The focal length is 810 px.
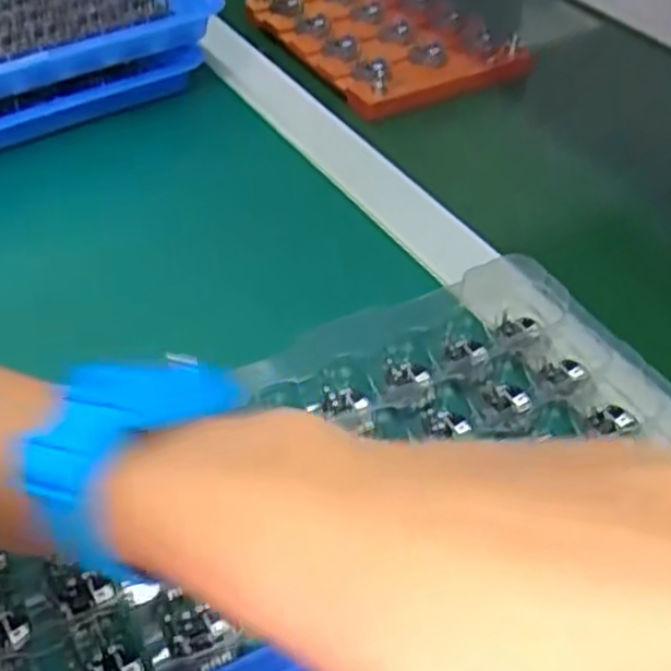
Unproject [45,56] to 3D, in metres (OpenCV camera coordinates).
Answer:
(-0.169, -0.163, 0.473)

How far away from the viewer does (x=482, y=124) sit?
754 mm

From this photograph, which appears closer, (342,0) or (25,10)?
(25,10)

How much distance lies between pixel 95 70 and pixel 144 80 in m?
0.030

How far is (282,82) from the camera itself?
0.606 m

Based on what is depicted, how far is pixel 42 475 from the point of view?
176mm

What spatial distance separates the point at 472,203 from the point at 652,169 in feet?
0.869

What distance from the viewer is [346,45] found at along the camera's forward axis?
596mm

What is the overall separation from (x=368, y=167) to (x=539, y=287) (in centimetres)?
36.4

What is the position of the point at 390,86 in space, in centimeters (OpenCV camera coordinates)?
(3.6, -16.4, 53.7)

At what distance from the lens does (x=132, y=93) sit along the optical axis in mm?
520

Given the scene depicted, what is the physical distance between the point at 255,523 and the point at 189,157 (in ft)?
1.440

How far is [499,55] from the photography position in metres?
0.574

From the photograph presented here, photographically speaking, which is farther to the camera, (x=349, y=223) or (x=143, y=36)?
(x=349, y=223)

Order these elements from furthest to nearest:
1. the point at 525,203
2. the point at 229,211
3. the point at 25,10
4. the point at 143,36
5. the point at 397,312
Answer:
the point at 525,203 > the point at 229,211 > the point at 25,10 > the point at 143,36 > the point at 397,312

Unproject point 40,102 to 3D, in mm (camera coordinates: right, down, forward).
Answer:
(-180, -142, 494)

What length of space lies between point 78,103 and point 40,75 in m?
0.026

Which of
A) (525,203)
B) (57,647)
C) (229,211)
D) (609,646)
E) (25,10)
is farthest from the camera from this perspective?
(525,203)

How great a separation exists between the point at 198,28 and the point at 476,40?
0.671 feet

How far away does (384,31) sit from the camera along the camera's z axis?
1.989ft

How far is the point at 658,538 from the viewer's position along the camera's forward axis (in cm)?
15.0

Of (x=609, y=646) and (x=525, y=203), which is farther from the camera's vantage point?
(x=525, y=203)

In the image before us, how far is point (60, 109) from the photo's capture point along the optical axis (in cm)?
49.9
